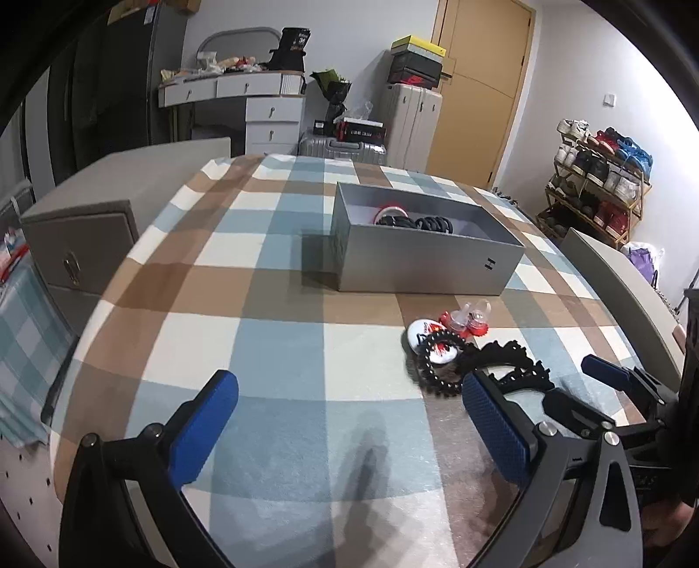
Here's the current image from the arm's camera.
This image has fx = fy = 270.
Find the depth of point column 219, row 116. Answer: Depth: 147.9 centimetres.
Find the depth of point column 184, row 182. Answer: Depth: 33.9 centimetres.
Find the depth of point column 257, row 156. Answer: Depth: 48.8 centimetres.
Find the depth of point column 237, row 495. Answer: Depth: 10.1 centimetres.
Find the depth of point column 230, row 200. Answer: Depth: 33.0 centimetres.
Find the depth of point column 389, row 141. Answer: Depth: 141.0 centimetres.
